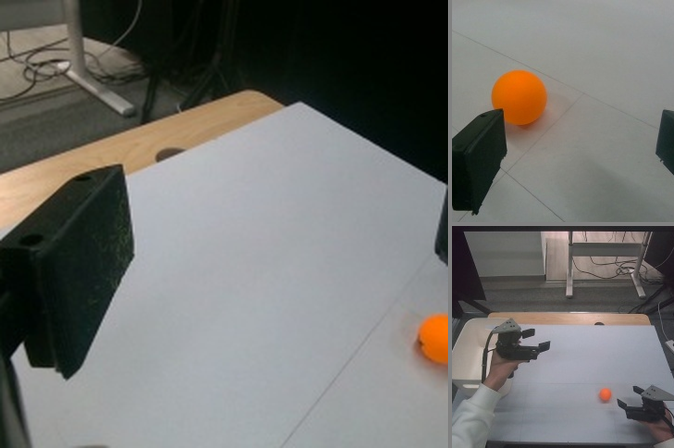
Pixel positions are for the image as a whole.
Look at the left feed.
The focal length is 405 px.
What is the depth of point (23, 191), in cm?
43.4
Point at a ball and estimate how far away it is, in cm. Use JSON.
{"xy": [445, 338], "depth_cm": 32.6}
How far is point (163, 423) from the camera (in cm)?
27.0
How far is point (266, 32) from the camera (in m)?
1.540
